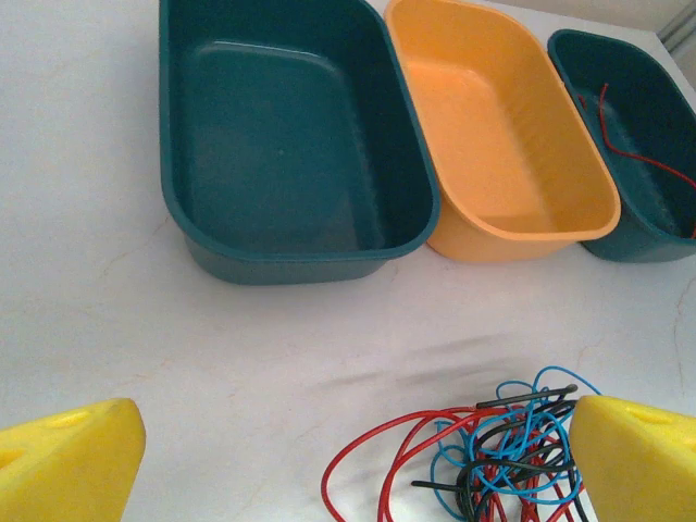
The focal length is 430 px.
How far ahead of the fingertips, in the direction they point, is the dark teal bin at [298, 179]?
245 mm
For the next grasp on the yellow bin at [527, 189], shift left or shift right?
Right
Would moving the gripper 400 mm in its pointing direction leave it still before the yellow bin at [527, 189]?
No
Is the dark teal bin at [298, 179] leftward or rightward of the gripper?
Left
